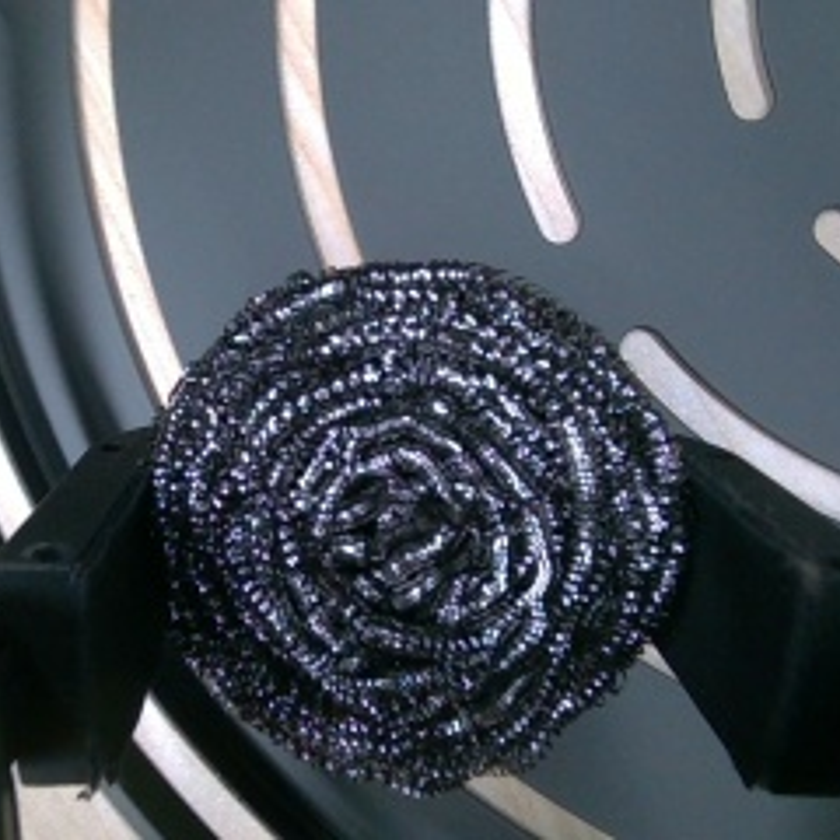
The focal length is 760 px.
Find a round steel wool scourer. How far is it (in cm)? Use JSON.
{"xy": [418, 481], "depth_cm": 7.0}
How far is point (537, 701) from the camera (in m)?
0.07
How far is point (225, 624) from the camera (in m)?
0.07
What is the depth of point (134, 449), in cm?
8.9
